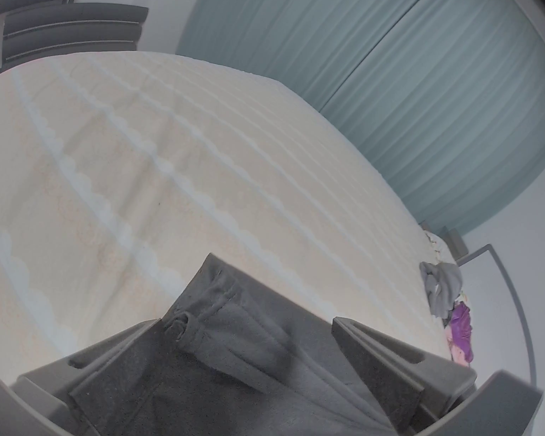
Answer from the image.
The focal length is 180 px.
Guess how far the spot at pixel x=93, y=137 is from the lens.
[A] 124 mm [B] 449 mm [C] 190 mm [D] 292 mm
A
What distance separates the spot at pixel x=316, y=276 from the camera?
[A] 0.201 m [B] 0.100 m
A
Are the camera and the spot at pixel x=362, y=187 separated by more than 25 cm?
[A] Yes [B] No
A
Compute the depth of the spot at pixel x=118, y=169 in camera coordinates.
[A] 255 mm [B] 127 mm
B
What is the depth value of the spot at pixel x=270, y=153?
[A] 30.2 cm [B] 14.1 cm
A
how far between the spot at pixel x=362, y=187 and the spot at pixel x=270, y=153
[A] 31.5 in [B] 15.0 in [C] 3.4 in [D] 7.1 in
B
